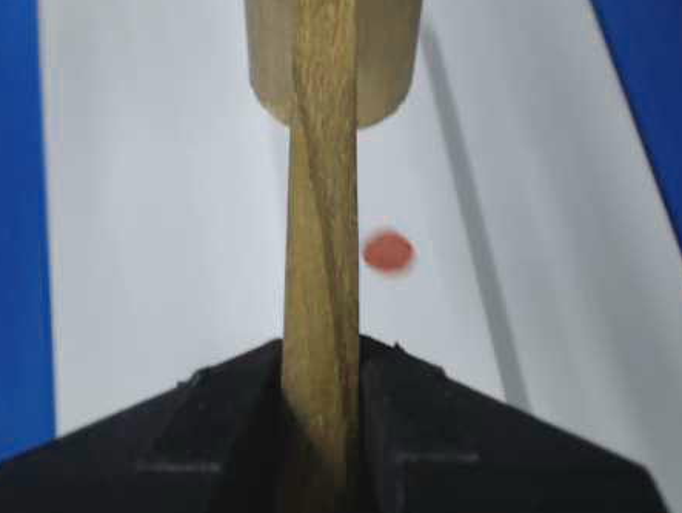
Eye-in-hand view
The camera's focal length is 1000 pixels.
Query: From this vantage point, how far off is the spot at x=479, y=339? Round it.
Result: 33cm
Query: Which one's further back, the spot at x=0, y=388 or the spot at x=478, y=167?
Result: the spot at x=478, y=167
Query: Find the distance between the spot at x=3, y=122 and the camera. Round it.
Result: 36cm
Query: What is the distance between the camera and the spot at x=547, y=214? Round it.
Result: 36cm
